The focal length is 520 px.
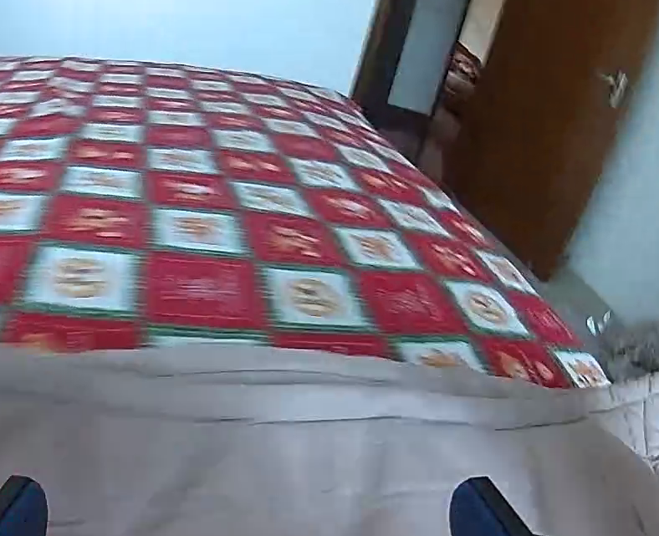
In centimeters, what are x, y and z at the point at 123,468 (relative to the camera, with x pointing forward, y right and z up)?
(22.3, -10.0, -9.8)

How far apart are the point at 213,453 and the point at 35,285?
20.6cm

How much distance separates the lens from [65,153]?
1.843 feet

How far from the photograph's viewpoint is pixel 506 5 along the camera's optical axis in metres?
2.433

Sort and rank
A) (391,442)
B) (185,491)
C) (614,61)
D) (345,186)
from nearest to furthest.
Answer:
(185,491), (391,442), (345,186), (614,61)

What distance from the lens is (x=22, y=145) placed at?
0.563 metres

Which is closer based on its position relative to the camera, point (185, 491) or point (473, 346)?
point (185, 491)

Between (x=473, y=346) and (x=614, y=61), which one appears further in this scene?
(x=614, y=61)

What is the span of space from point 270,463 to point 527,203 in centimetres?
235.6

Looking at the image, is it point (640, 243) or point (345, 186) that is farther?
point (640, 243)

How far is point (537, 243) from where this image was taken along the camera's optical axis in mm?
2276

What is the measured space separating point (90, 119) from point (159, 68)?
0.494m

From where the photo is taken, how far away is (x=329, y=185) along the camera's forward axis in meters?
0.687

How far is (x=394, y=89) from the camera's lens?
402.7cm

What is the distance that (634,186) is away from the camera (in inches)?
74.17

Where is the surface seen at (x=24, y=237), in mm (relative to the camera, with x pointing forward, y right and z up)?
(384, -258, 32)

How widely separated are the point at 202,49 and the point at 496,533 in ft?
7.185

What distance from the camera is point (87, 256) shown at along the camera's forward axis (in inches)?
15.41

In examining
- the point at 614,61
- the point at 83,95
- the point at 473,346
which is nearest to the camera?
the point at 473,346

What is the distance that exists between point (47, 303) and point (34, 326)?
2.6 centimetres

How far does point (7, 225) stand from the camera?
1.284ft

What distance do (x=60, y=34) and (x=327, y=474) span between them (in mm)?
2071

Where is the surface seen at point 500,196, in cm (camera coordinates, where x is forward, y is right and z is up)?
(253.5, 88.7, 38.2)
